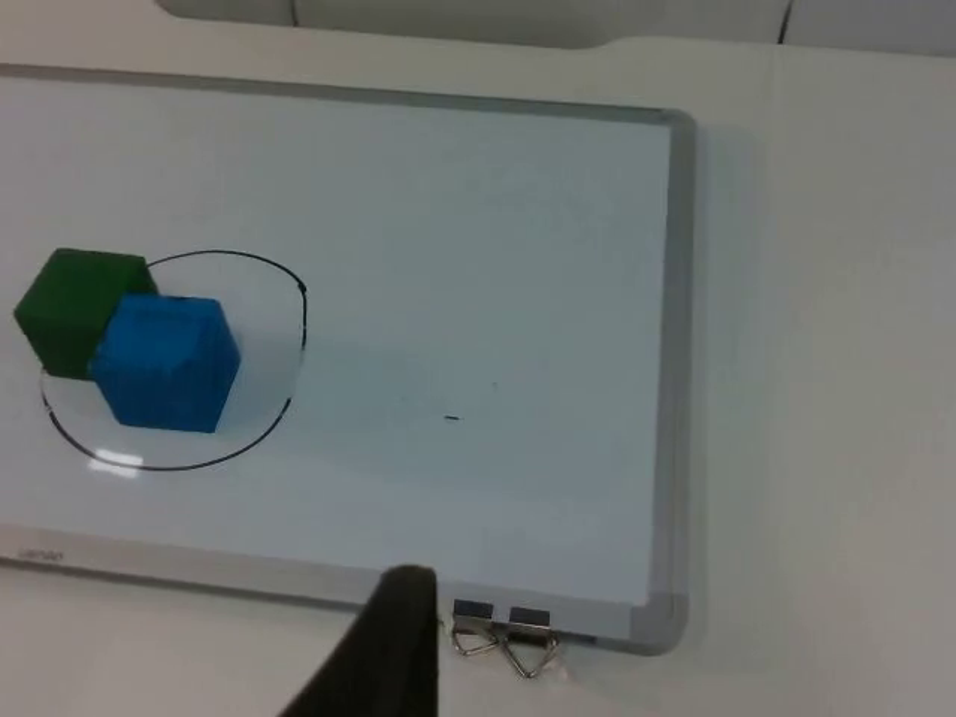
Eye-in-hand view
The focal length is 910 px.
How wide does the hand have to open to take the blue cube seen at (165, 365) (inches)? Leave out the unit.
2.9
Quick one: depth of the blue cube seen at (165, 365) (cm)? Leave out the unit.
43.1
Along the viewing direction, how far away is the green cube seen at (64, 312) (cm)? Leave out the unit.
45.7
